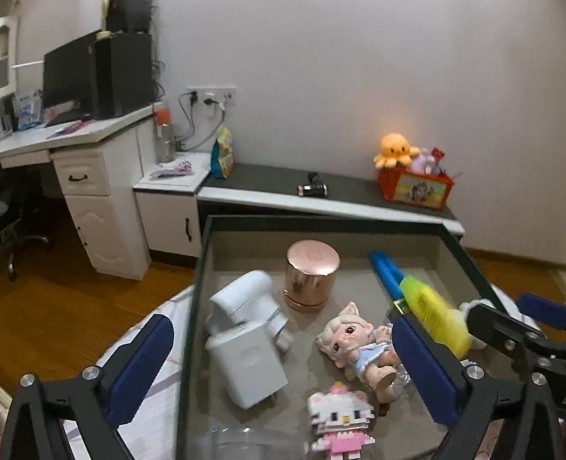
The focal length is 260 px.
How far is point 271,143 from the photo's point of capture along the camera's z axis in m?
1.233

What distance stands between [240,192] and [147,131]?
1.735ft

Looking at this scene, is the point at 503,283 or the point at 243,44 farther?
the point at 503,283

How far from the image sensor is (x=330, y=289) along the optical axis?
0.230m

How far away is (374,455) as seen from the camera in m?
0.128

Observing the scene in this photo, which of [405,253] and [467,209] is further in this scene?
[467,209]

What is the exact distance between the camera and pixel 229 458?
3.69 inches

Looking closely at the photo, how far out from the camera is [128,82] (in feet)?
2.777

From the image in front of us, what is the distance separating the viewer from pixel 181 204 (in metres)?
1.020

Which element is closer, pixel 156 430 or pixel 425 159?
pixel 156 430

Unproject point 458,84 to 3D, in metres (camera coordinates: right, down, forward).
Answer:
(0.856, -0.723, 0.938)

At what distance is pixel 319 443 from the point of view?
123 mm

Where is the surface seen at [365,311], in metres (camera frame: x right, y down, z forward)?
(0.082, 0.079, 0.242)

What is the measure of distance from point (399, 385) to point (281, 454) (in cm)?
10.5

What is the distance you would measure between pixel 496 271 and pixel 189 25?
233.2 centimetres

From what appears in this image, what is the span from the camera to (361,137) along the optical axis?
3.856 feet

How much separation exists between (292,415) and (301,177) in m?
1.127

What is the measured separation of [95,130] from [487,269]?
2.241m

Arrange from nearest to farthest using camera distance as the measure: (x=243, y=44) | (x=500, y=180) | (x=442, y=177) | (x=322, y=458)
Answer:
(x=322, y=458) < (x=243, y=44) < (x=442, y=177) < (x=500, y=180)

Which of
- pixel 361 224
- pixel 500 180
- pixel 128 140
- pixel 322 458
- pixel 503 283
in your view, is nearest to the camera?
pixel 322 458

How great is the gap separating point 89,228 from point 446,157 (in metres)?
1.765

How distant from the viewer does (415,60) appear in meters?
0.919

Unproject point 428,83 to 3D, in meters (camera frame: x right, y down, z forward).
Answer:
(0.684, -0.696, 0.973)
